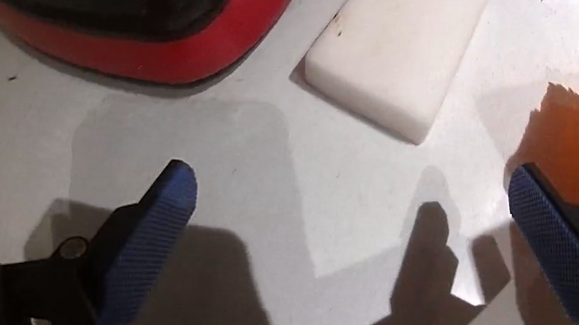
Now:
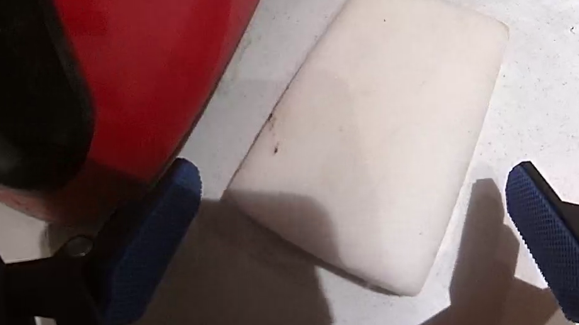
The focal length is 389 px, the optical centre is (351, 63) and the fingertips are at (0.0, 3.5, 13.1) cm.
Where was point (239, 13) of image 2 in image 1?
out of view
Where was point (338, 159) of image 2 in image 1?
[378, 43]
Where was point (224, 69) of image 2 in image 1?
out of view
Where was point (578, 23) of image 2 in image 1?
out of view
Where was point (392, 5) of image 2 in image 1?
out of view
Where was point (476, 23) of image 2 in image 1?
out of view
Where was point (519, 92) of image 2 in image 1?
[498, 29]
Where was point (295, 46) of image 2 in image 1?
out of view
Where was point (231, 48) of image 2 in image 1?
out of view
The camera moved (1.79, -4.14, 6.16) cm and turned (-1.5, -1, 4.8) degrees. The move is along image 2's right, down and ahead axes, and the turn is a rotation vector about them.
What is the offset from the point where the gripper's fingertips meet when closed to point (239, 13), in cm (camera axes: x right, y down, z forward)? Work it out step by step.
Same point in image 1: out of view, so can't triangulate
Depth by eye ≈ 13.8 cm
Right of the camera = (x - centre x) * depth / focal length = (239 - 351) * 13.8 / 389 = -4.0 cm
Down from the camera = (y - centre y) * depth / focal length = (13 - 63) * 13.8 / 389 = -1.8 cm
From the fingertips = (right, down, depth) - fingertips = (-4.0, -1.8, 13.8) - (0.0, 3.5, 13.1) = (-4.0, -5.3, 0.7) cm
Between the fingers? no
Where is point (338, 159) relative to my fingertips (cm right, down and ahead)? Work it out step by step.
Same point in image 1: (378, 43)
Lens distortion: small
With the camera's turn undone = (378, 43) rotated by (1.5, 1, -4.8) degrees = (383, 30)
Parallax in y = 30 - 159 = -129 px
Pixels from centre = 30 - 63 = -33 px
Depth = (focal length * move down - pixels from centre * move ahead) / parallax = (389 * (-4.14) - (-33) * 6.16) / (-129) = (-1610.46 - (-203.28)) / (-129) = -1407.18 / (-129) = 10.9 cm
Right of the camera = (x - centre x) * depth / focal length = (338 - 351) * 10.9 / 389 = -0.4 cm
Down from the camera = (y - centre y) * depth / focal length = (159 - 63) * 10.9 / 389 = 2.7 cm
From the fingertips = (right, down, depth) - fingertips = (-0.4, 2.7, 10.9) - (0.0, 3.5, 13.1) = (-0.4, -0.8, -2.2) cm
Between the fingers? maybe
